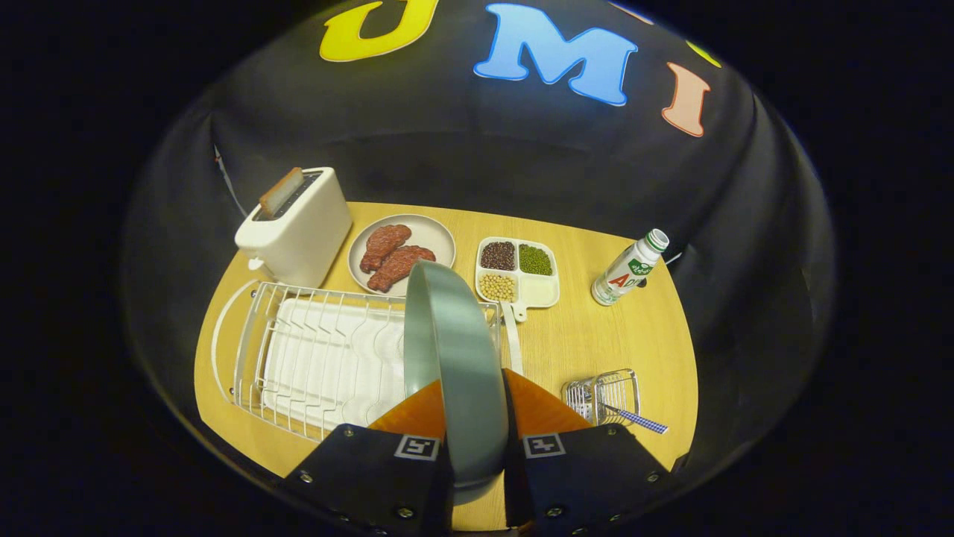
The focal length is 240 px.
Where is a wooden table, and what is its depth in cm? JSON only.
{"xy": [596, 335], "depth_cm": 40.3}
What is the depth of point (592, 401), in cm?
24.6
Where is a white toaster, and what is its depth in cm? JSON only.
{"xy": [294, 227], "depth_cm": 26.6}
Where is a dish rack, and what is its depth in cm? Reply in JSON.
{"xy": [313, 358], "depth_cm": 28.5}
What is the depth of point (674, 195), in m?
0.548
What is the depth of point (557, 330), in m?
0.400
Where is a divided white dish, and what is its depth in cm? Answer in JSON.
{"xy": [517, 272], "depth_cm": 44.1}
